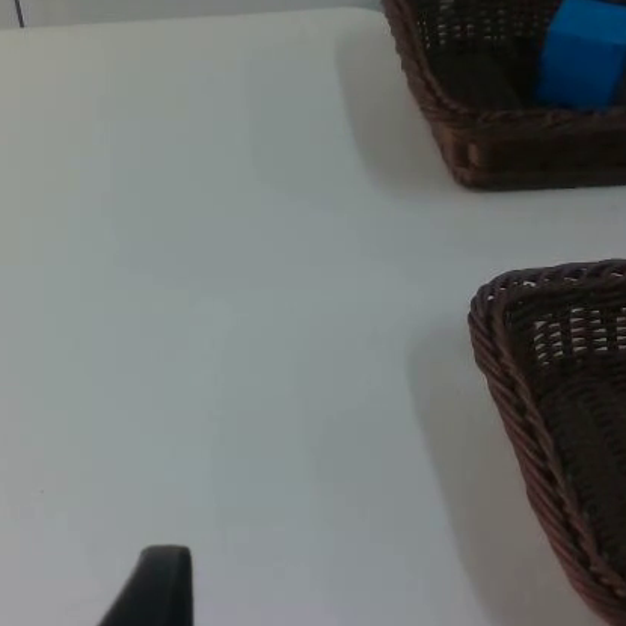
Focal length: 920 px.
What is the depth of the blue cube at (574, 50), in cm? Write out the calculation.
True span ≈ 5.0 cm
Edges: (545, 42), (625, 66)
Apparent span = √((625 - 545)² + (66 - 42)²) = 84 px
Depth = focal length · true span / apparent span = 920 · 5.0 / 84 = 54.8 cm
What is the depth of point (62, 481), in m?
0.462
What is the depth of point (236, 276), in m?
0.553
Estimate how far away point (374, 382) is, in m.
0.498
